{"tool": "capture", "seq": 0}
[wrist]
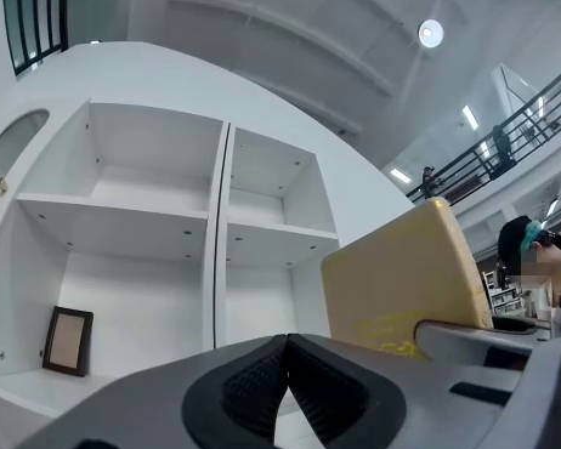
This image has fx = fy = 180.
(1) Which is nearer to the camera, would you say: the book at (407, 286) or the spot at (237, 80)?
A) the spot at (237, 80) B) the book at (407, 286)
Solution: B)
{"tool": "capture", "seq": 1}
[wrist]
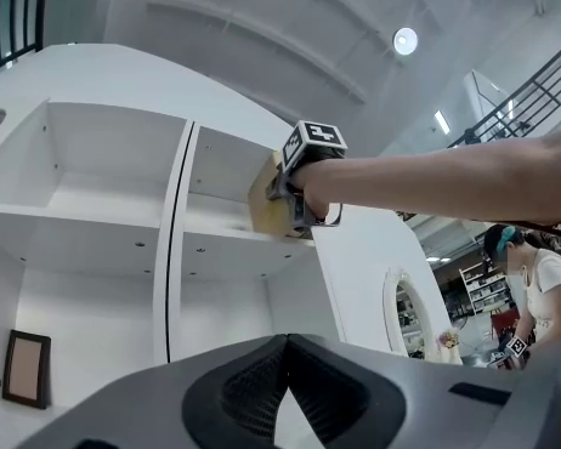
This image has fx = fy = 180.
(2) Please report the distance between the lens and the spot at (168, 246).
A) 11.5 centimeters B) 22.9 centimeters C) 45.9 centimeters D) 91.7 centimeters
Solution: B)
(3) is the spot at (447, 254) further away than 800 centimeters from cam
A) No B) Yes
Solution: A)
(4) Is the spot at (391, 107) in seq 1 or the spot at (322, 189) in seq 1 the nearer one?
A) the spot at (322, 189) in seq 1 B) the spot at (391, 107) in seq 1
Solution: A)
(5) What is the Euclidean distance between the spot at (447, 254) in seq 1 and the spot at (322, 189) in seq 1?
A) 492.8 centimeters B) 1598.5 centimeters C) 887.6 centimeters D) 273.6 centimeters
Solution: A)
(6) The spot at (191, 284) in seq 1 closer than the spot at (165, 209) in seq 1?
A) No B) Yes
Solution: A)
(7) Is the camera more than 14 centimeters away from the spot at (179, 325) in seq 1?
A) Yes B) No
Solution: A)
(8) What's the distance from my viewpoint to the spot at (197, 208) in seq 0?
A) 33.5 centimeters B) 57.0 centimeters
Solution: B)
